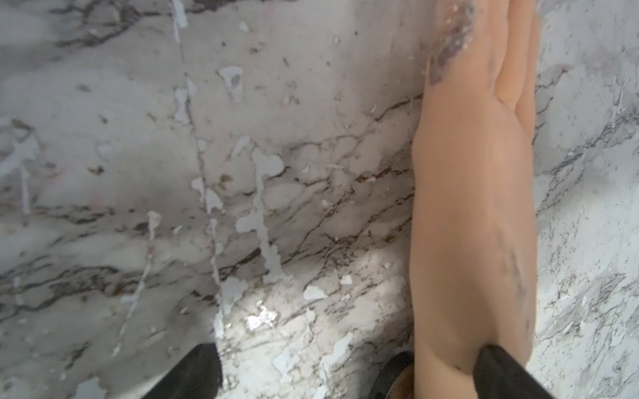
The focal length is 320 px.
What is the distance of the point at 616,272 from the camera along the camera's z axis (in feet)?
0.765

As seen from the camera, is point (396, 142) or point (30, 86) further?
point (396, 142)

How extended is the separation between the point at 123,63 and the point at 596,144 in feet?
0.803

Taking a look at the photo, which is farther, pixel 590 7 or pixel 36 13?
pixel 590 7

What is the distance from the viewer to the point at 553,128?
164 mm

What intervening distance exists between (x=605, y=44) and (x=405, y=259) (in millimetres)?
172

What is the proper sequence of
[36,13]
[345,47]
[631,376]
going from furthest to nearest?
[631,376]
[345,47]
[36,13]

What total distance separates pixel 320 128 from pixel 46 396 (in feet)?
0.339

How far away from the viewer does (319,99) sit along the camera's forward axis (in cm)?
10.7

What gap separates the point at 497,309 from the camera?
94mm

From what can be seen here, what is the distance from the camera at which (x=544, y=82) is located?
15.3cm

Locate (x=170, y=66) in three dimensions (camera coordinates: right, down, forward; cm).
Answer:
(-4.0, -3.4, 8.8)

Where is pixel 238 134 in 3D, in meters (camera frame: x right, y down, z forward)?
(-0.024, -0.019, 0.099)

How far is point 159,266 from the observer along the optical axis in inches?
3.90

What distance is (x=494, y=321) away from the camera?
0.310ft

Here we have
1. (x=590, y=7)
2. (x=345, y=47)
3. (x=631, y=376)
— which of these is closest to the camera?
(x=345, y=47)

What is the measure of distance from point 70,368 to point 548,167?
0.710ft

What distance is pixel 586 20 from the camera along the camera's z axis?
0.517 ft

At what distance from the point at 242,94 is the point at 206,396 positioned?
3.18 inches

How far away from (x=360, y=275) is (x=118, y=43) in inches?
4.15

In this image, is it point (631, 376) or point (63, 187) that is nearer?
point (63, 187)

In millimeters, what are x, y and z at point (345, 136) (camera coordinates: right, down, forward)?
(10, -21, 114)

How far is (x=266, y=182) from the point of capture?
10.6 centimetres
